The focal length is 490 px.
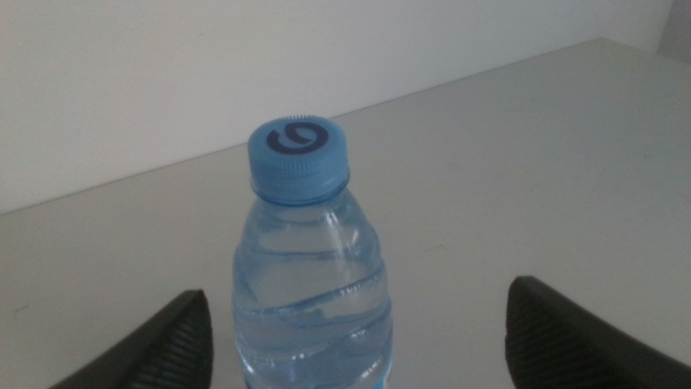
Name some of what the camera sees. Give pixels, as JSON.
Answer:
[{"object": "bottle", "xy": [313, 292]}]

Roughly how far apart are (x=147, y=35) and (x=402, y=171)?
0.238 metres

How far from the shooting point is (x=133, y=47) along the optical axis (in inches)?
15.30

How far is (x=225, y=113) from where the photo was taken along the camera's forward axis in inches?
18.06

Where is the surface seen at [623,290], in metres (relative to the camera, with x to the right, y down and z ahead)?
(0.180, 0.062, 0.319)

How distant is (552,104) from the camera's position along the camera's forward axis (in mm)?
536

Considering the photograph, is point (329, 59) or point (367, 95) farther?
point (367, 95)

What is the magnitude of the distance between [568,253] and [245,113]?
0.305m

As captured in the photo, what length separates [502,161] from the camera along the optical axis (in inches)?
17.63

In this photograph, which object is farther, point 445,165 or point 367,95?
point 367,95

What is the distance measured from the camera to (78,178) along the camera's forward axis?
42.5cm

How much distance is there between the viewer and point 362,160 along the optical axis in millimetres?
458

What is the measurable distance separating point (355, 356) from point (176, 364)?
20.1 cm

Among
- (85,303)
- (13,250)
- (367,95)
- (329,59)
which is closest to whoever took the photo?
(85,303)

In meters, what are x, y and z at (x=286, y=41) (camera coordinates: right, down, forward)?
(-0.054, -0.140, 0.450)

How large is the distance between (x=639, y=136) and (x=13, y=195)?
22.24 inches

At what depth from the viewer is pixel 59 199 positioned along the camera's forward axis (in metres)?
0.418

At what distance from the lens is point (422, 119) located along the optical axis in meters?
0.520
